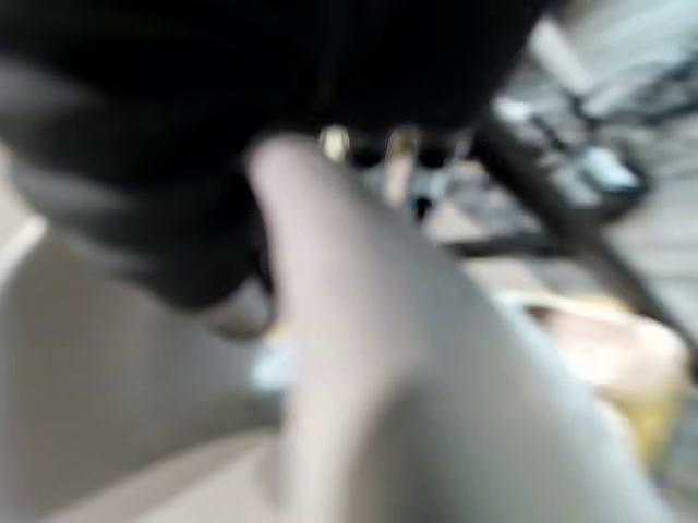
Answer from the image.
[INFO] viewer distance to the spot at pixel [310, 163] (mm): 66
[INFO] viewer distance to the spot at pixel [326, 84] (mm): 65
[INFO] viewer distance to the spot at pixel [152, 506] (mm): 128
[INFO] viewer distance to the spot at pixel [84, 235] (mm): 68
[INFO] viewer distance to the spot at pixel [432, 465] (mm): 52
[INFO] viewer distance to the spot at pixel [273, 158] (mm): 68
